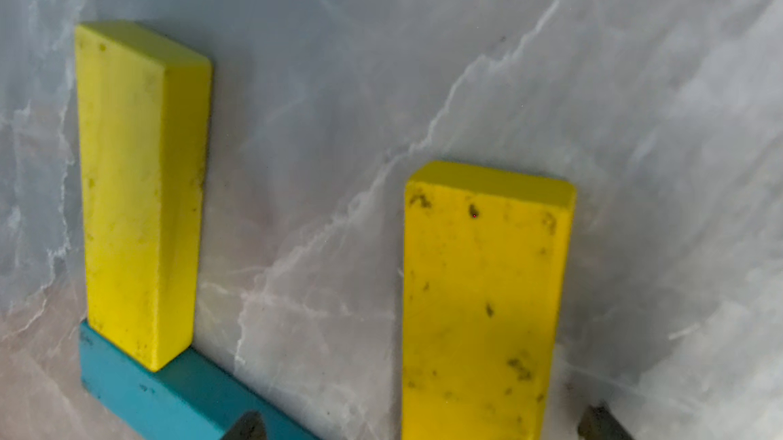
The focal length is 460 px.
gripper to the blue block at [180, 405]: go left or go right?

Left.

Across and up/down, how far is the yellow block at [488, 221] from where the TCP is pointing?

Right 1.0 centimetres / up 4.6 centimetres.

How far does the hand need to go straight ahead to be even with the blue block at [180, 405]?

Around 3.0 centimetres.

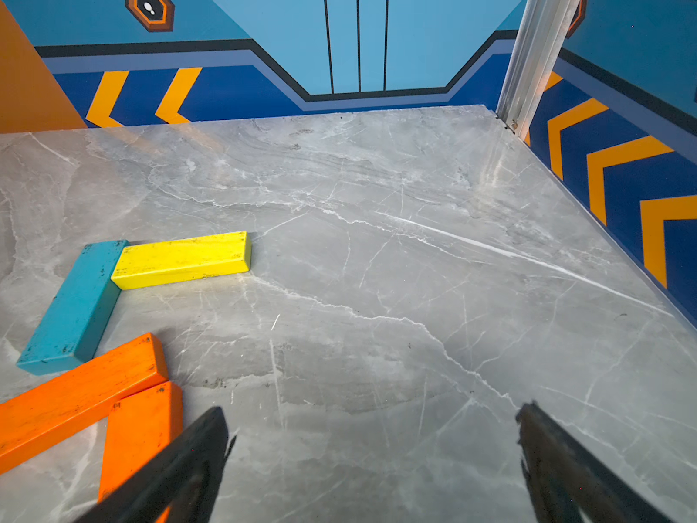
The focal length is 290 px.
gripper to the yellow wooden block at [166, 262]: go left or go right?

Left.

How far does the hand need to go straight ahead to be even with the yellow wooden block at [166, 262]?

Around 12.6 centimetres.

